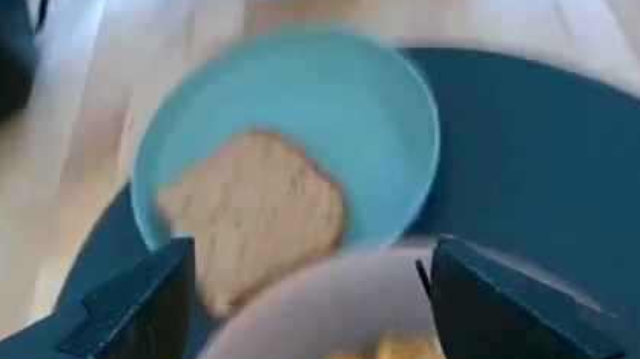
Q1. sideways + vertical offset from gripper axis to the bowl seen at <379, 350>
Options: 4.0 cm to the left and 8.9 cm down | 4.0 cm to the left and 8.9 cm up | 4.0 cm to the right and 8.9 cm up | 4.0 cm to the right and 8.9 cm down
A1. 4.0 cm to the right and 8.9 cm down

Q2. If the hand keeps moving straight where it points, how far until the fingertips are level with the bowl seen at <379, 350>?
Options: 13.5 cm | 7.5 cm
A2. 7.5 cm

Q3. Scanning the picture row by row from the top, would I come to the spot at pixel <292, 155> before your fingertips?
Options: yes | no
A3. yes

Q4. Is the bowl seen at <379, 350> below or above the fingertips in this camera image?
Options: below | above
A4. below

